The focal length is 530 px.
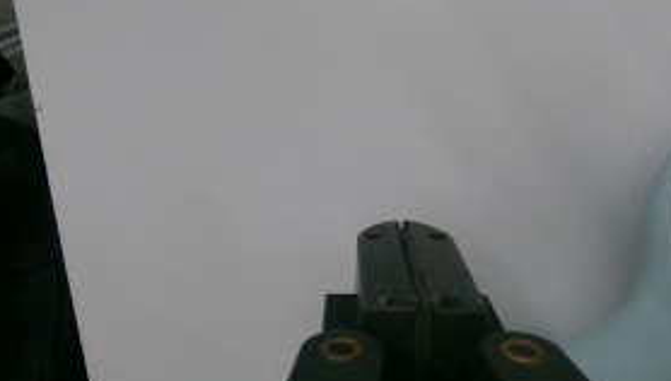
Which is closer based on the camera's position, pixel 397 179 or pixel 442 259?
pixel 442 259

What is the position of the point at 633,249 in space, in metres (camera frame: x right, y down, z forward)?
(0.076, 0.015, 0.131)

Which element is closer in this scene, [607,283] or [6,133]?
[607,283]

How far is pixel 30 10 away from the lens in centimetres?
21.1

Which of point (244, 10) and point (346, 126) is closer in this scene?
point (346, 126)

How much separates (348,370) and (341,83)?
0.118 m

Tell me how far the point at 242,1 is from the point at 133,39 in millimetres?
42

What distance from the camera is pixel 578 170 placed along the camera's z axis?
14.3cm

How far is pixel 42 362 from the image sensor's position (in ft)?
0.689

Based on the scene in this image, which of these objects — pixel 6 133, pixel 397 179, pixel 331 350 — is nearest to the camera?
pixel 331 350

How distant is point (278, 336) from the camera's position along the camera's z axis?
0.139 meters

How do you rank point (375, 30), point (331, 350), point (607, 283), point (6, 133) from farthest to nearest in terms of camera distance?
1. point (6, 133)
2. point (375, 30)
3. point (607, 283)
4. point (331, 350)

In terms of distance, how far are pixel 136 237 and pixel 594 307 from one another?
13.0cm

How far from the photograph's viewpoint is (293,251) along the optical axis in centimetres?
14.8

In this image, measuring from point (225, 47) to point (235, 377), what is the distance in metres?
0.110

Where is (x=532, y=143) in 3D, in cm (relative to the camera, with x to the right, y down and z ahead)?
(5.6, -1.3, 14.8)

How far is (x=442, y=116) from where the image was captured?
0.516 feet

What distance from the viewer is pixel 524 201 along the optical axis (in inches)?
5.59

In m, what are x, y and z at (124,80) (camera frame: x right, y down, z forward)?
(-0.073, -0.038, 0.187)

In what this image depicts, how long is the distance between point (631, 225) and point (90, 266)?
15.4 centimetres

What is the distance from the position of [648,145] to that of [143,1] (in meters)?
0.177

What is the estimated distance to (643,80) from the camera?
15.0 centimetres

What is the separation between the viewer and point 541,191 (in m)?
0.142
